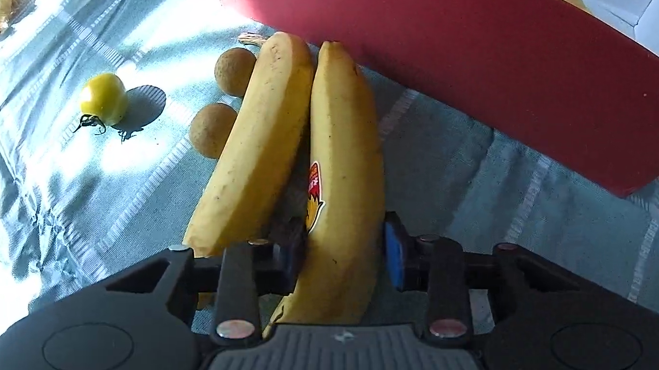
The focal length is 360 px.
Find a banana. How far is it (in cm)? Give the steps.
Location: (253, 168)
Endpoints: (228, 138), (292, 165)
Apparent span = √((292 − 228)² + (165 − 138)²) = 69 px
Real span ≈ 3.3 cm
Distance = focal length × real span ÷ apparent span = 360 × 3.3 ÷ 69 = 17.2 cm
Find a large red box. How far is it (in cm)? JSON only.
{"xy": [619, 92], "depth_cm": 12.3}
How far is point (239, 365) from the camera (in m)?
0.05
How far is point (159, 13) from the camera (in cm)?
25.2
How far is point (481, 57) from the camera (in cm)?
15.8
